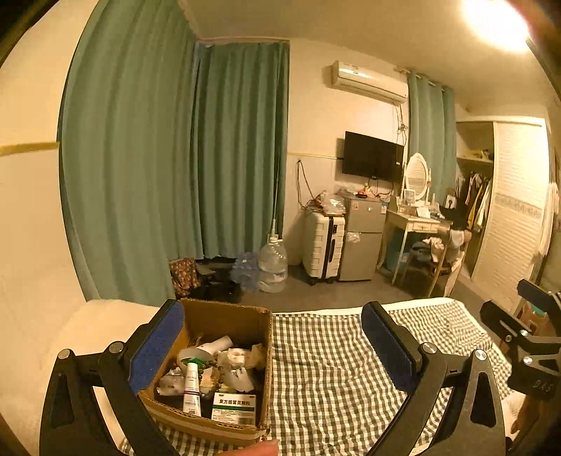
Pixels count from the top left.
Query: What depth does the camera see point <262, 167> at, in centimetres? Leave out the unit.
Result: 195.7
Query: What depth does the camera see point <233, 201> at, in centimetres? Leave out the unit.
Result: 205.4
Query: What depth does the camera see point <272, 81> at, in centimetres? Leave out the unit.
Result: 166.8
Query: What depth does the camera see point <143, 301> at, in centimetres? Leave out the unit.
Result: 102.6
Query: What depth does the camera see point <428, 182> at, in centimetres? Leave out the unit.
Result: 187.6
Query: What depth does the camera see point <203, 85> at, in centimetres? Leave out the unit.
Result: 161.7
